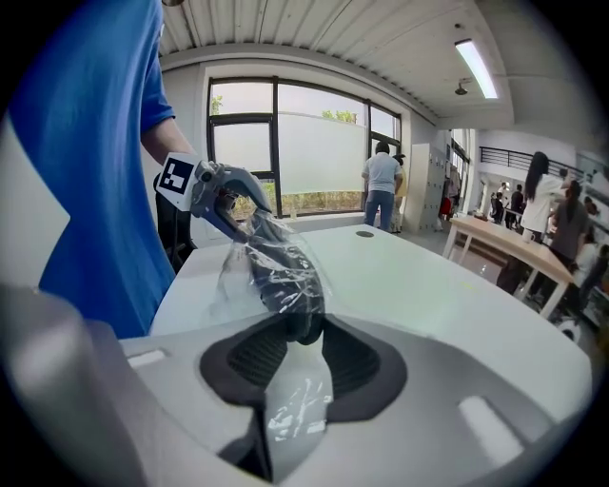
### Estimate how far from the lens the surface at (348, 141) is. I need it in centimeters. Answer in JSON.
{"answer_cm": 218.6}

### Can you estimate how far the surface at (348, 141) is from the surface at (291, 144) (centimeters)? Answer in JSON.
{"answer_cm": 105.8}

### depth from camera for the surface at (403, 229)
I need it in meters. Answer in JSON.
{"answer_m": 2.837}

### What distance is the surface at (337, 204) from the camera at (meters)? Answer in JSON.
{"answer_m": 2.659}

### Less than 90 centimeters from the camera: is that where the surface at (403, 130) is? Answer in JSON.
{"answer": false}

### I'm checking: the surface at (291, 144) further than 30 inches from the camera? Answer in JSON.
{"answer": true}

